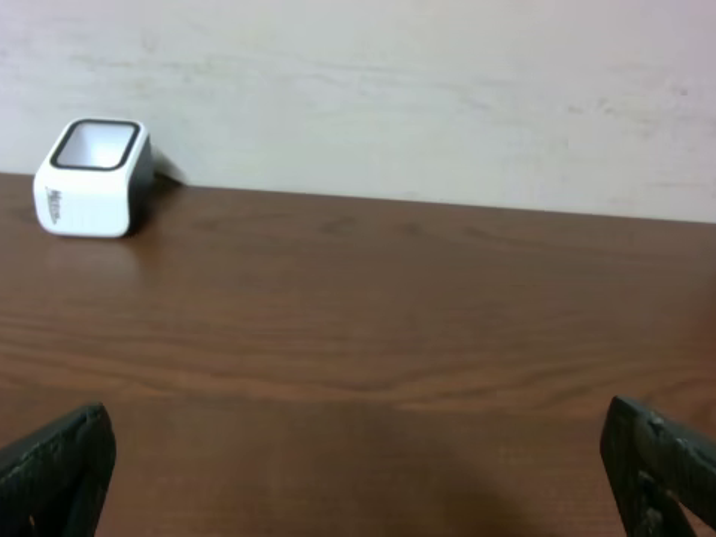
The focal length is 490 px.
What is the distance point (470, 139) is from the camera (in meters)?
0.567

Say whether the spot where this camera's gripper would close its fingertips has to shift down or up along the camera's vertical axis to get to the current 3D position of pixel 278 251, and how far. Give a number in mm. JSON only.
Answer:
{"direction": "up", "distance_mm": 51}

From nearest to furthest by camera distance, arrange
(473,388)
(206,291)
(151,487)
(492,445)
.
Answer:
(151,487)
(492,445)
(473,388)
(206,291)

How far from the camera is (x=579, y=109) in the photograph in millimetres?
551

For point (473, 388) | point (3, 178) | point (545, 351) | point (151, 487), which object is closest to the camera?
point (151, 487)

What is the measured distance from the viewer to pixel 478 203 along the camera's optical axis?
1.998 ft

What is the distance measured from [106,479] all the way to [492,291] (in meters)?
0.393

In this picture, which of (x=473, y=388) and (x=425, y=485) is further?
(x=473, y=388)

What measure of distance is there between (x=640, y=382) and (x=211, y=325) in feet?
1.062

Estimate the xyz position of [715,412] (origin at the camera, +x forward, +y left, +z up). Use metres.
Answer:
(0.337, -0.248, -0.100)

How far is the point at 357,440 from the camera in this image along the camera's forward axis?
29.3cm

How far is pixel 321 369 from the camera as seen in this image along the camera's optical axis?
0.342 meters

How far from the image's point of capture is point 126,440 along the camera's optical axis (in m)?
0.277

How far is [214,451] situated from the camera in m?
0.277

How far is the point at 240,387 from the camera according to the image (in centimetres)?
32.1

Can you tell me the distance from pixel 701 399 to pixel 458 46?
396 mm

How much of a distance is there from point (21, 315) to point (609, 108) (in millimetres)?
614

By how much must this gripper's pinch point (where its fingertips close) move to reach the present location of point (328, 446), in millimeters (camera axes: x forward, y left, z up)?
(192, 15, -71)

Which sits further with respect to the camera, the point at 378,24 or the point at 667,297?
the point at 378,24

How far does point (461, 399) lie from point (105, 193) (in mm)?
360

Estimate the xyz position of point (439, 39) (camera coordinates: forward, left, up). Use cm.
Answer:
(51.3, -8.6, 24.3)

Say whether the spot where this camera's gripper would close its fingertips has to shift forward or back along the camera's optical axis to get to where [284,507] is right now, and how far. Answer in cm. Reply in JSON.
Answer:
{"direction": "forward", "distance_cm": 15.7}

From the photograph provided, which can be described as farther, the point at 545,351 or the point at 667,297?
the point at 667,297

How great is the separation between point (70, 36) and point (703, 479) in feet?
2.061

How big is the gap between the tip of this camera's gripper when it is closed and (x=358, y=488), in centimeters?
19.1

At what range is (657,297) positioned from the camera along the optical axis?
46.1 centimetres

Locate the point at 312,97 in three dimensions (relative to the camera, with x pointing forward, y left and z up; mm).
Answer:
(542, 51, 192)
